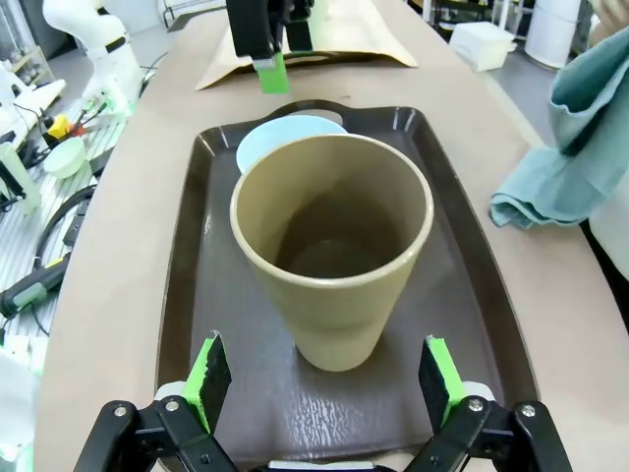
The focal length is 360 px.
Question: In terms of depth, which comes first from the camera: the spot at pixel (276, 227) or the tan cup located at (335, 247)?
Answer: the spot at pixel (276, 227)

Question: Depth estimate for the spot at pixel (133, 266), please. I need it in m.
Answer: ~0.34 meters

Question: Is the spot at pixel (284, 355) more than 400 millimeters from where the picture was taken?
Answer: nope

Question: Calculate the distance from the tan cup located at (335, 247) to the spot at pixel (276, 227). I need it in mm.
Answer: ~52 millimeters

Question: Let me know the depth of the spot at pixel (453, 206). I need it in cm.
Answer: ~34 centimeters

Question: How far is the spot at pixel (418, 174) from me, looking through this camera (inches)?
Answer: ~6 inches

